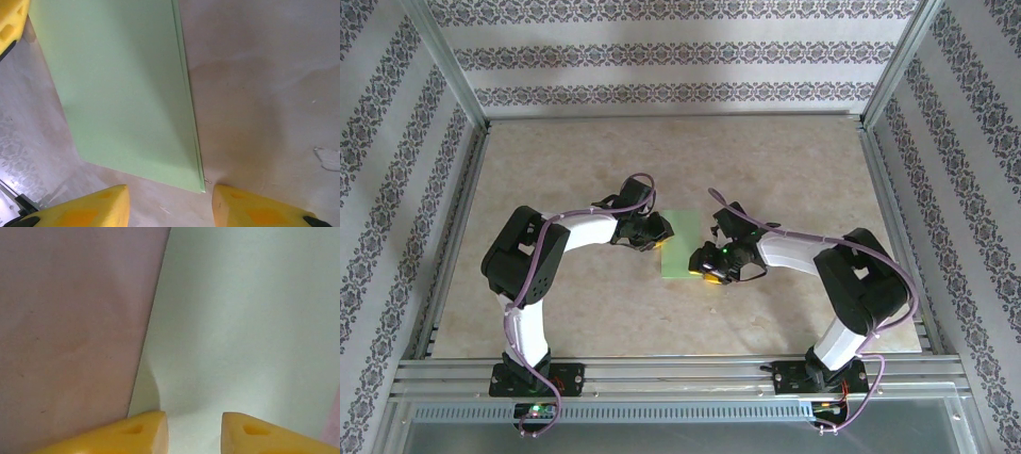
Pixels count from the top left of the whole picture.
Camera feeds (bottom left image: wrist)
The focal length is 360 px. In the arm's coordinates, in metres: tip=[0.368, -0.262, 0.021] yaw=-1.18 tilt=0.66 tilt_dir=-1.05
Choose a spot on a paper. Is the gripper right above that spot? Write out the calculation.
Paper: at (268, 260)
Spot straight below the gripper: (182, 418)
Offset right in the image ≈ 0.028 m
Offset up in the image ≈ 0.040 m
Image right, in the arm's axes = (cos(yaw), sin(yaw)) = (cos(-1.18), sin(-1.18)) = (0.381, -0.925)
Image up, in the arm's axes = (-sin(yaw), cos(yaw)) = (0.925, 0.381)
Move = offset right × image right + offset up × image up = 0.028 × (0.381, -0.925) + 0.040 × (0.925, 0.381) = (0.048, -0.011) m
New position = tip + move = (0.368, -0.262) + (0.048, -0.011) = (0.416, -0.273) m
Length of the move = √(0.048² + (-0.011)²) = 0.049 m
Lined up (within 0.02 m)? 0.049 ≥ 0.02, so no
